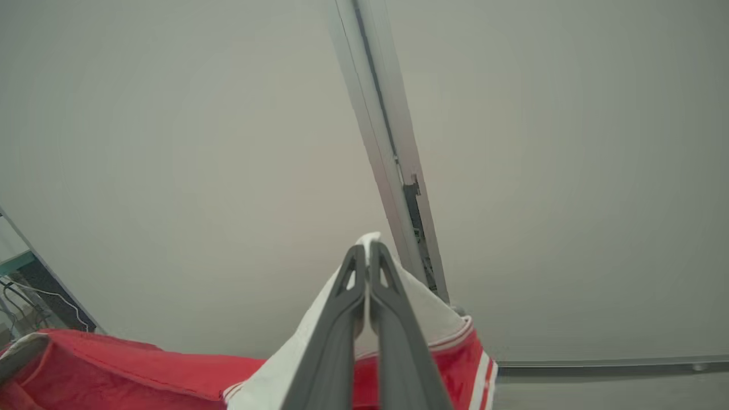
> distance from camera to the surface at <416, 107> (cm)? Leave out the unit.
32.3
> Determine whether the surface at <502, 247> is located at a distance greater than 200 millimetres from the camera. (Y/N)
Y
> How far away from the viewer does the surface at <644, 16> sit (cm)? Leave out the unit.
23.6
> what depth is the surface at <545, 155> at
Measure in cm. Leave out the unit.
31.9
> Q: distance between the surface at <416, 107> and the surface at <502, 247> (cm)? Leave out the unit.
22.8
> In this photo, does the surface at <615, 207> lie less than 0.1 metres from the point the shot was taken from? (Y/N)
N
